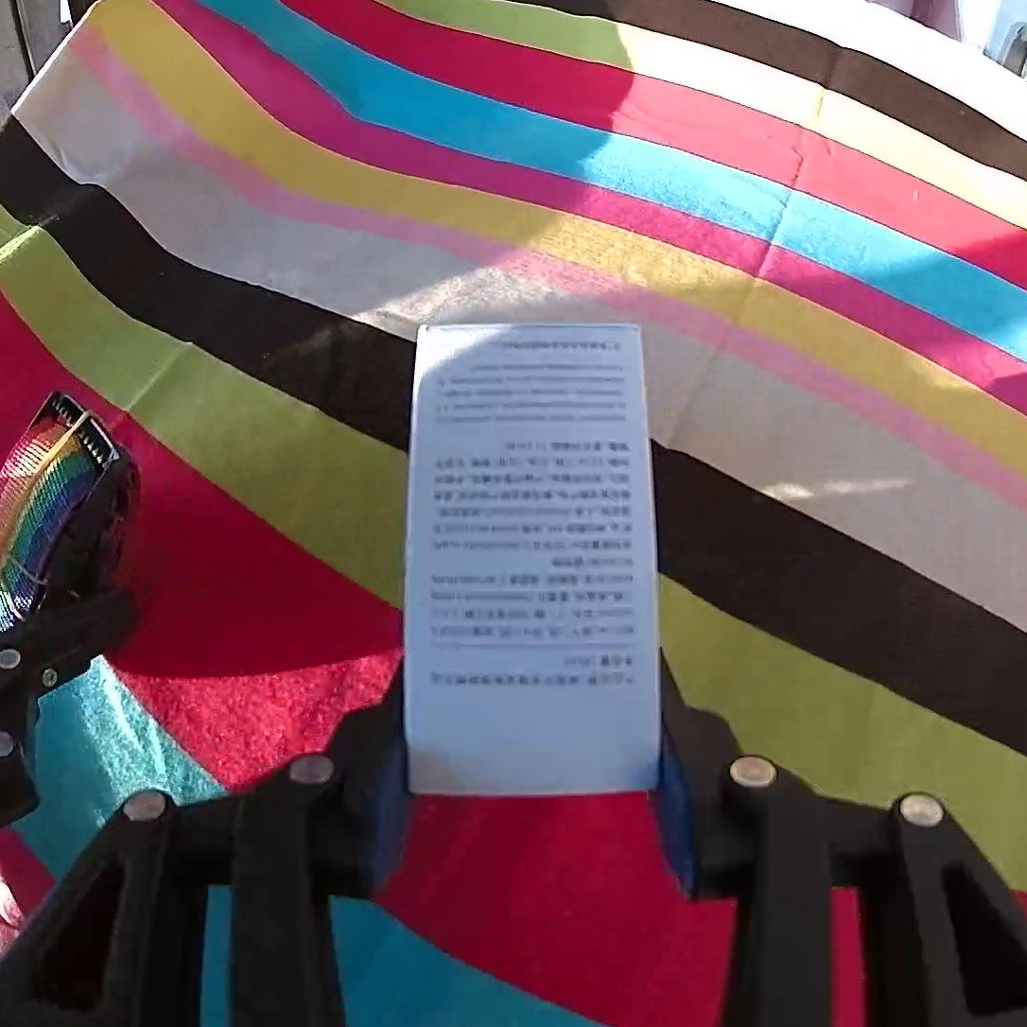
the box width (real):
4.2 cm.
